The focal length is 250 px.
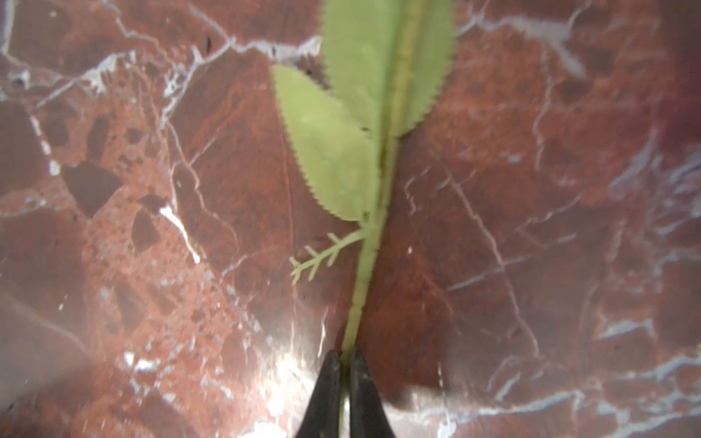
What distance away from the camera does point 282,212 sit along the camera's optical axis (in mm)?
98

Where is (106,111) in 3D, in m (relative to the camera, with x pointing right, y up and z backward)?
(-0.102, 0.045, -0.107)

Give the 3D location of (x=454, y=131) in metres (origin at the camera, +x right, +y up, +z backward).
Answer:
(0.039, 0.029, -0.086)

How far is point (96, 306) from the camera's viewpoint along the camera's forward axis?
116 millimetres

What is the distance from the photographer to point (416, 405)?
9.5 centimetres

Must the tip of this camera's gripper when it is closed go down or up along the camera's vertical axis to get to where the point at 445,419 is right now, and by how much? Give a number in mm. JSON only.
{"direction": "down", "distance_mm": 20}

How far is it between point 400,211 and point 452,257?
24mm

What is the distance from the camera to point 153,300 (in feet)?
0.36

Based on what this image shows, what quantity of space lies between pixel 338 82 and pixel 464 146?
0.05m

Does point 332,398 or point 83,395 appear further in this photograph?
point 83,395

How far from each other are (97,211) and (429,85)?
149mm

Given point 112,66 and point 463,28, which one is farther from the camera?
point 112,66

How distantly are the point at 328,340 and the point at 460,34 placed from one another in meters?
0.11

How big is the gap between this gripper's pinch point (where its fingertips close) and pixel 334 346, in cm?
0.6

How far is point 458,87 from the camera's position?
0.08m

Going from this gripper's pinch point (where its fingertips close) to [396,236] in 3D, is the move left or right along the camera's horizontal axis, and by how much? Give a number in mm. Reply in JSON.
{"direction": "right", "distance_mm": 22}

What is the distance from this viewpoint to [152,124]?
104 millimetres

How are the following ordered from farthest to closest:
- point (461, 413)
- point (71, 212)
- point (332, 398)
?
point (71, 212), point (461, 413), point (332, 398)

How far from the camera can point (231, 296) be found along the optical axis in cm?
10.4

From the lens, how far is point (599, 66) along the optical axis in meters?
0.08

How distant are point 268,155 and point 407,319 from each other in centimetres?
8.0

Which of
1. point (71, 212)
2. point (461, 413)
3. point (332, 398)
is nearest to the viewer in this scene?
point (332, 398)

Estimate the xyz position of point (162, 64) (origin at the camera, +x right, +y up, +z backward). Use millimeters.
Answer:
(-73, 61, -101)

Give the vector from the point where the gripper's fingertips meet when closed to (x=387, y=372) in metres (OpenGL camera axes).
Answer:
(0.019, -0.004, -0.001)

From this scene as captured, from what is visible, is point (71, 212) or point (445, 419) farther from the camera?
point (71, 212)

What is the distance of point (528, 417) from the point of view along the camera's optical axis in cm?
8.9

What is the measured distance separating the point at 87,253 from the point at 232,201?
78mm
